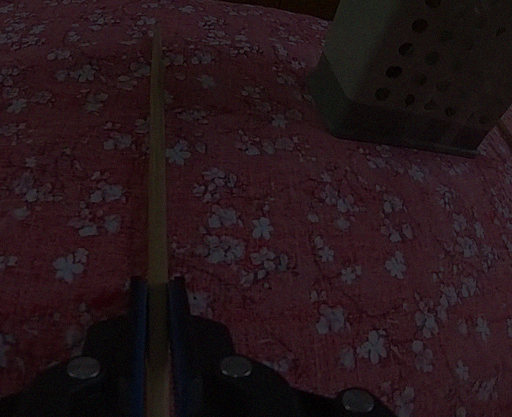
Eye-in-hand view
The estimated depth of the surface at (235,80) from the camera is 8 in.
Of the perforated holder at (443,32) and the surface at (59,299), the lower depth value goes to the surface at (59,299).
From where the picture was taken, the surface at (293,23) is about 11 in away.
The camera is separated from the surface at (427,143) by 9 in.
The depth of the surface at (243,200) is 6 in.
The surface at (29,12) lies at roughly 8 in from the camera.
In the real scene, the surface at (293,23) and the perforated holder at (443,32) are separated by 6 in, point to point.
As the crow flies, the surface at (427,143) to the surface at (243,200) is 5 in.
